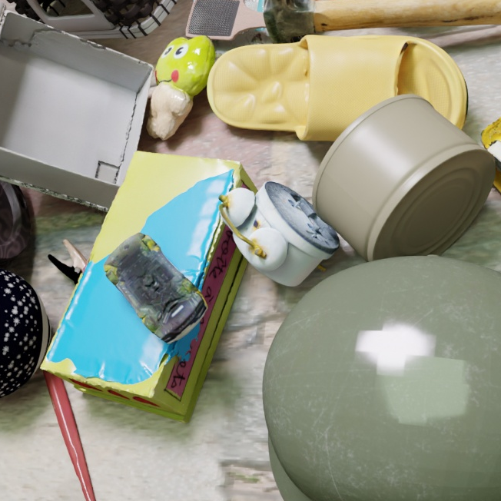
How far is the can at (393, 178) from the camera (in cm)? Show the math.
Edge pixels: (451, 122), (350, 245)
Actual span ≈ 12.5 cm
Apparent span = √((451 − 350)² + (245 − 122)²) = 159 px
Focal length ≈ 710 px
Depth = focal length × actual span ÷ apparent span = 710 × 12.5 ÷ 159 = 55.8 cm
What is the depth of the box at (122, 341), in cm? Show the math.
Edge pixels: (205, 158), (114, 401)
Actual span ≈ 23.0 cm
Apparent span = √((205 − 114)² + (401 − 158)²) = 259 px
Depth = focal length × actual span ÷ apparent span = 710 × 23.0 ÷ 259 = 63.1 cm
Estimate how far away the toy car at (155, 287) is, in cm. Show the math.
Edge pixels: (117, 246), (192, 329)
Actual span ≈ 8.8 cm
Apparent span = √((192 − 117)² + (329 − 246)²) = 112 px
Depth = focal length × actual span ÷ apparent span = 710 × 8.8 ÷ 112 = 55.8 cm
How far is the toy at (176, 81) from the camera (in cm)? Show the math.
Edge pixels: (198, 35), (161, 140)
Actual span ≈ 11.8 cm
Apparent span = √((198 − 161)² + (140 − 35)²) = 111 px
Depth = focal length × actual span ÷ apparent span = 710 × 11.8 ÷ 111 = 75.5 cm
